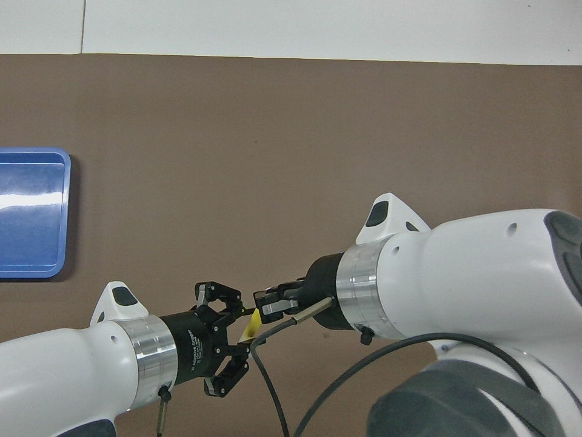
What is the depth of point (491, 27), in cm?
95.6
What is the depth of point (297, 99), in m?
0.928
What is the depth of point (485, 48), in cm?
94.0
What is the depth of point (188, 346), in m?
0.437
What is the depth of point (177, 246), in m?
0.874
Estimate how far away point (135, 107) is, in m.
0.921
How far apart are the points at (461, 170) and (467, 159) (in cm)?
2.7
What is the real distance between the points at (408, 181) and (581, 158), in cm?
38.4
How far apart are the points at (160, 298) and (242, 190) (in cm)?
28.1
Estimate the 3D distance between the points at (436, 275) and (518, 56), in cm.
90.9
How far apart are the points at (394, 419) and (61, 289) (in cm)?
77.2
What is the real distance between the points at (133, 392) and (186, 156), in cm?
59.9
